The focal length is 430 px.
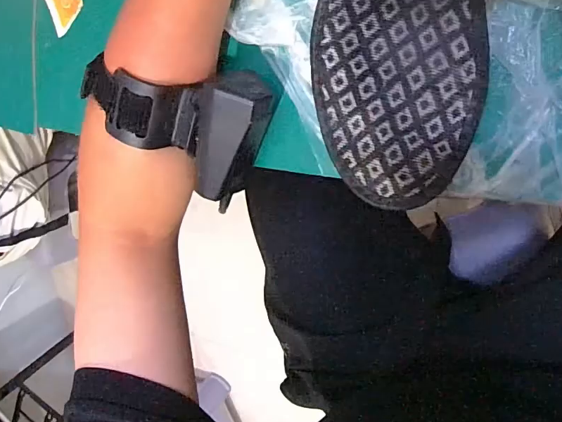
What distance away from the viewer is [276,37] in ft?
0.726

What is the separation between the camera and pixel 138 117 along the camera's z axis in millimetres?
210

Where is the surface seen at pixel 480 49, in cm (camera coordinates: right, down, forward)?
(9.1, -7.5, 17.5)

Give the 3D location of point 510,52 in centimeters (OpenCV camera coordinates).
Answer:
(10.7, -7.4, 17.3)

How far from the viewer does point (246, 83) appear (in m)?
0.213

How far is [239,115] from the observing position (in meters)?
0.206

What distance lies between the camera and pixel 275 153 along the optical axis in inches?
9.78

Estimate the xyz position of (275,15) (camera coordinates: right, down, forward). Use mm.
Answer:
(-7, -103, 218)

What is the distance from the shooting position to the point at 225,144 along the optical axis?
0.218 meters

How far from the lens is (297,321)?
47.9 centimetres

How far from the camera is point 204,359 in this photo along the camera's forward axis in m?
1.614

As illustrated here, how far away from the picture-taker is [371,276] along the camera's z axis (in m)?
0.449
